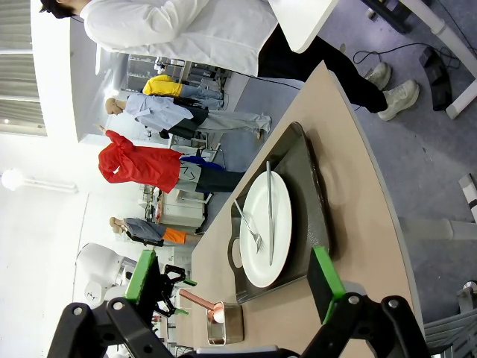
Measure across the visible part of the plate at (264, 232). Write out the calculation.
Actual size ≈ 25.4 cm
Edge pixels: (266, 172), (266, 286)
Apparent size = 286 − 172 = 114 px
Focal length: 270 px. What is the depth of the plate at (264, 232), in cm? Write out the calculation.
Distance from the camera = focal length × actual size / apparent size = 270 × 25.4 / 114 = 60.2 cm
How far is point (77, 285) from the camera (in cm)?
431.9
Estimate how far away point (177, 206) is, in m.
4.619
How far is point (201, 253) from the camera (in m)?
1.165
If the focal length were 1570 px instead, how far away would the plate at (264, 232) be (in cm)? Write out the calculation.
Distance from the camera = focal length × actual size / apparent size = 1570 × 25.4 / 114 = 349.8 cm
